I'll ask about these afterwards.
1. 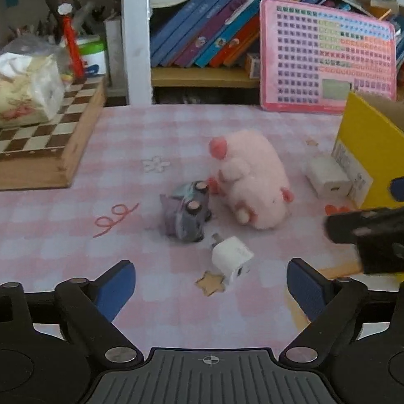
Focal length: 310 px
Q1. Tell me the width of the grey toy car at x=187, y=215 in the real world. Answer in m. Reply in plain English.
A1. Close to 0.047 m.

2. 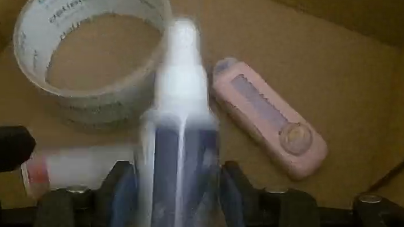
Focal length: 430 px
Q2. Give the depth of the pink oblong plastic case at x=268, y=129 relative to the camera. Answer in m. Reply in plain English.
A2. The camera is 0.209 m from the pink oblong plastic case at x=268, y=129.

